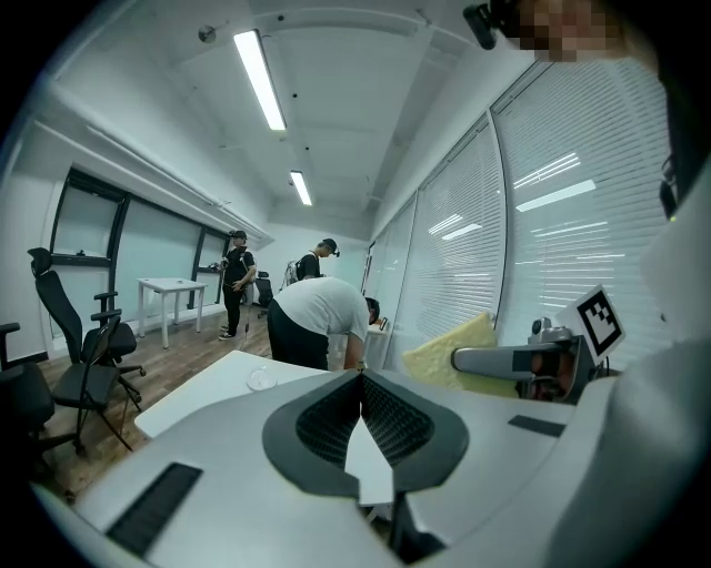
Work out which of the slice @ (432, 359) and the plate @ (261, 379) is closer to the camera. Answer in a sentence.
=> In the comparison between the slice @ (432, 359) and the plate @ (261, 379), the closer to the camera is the slice.
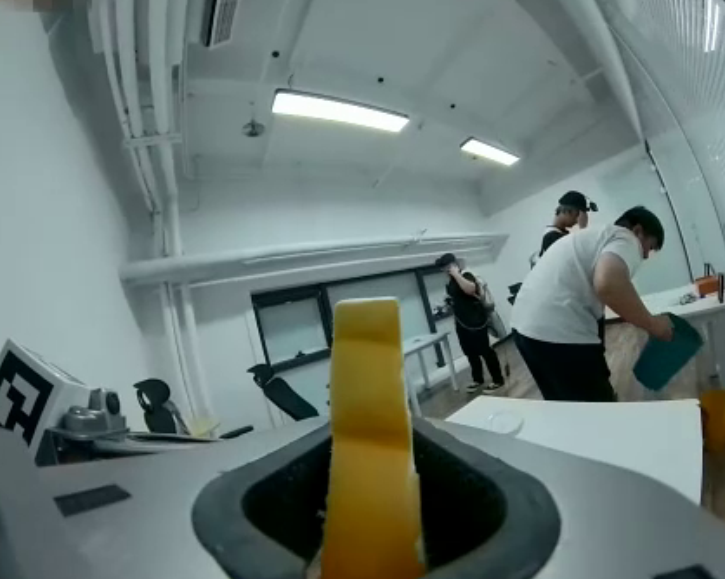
Work out which of the point at (509, 195) and the point at (169, 325) is closer to the camera. Answer in a sentence.
=> In the comparison between the point at (509, 195) and the point at (169, 325), the closer to the camera is the point at (169, 325).
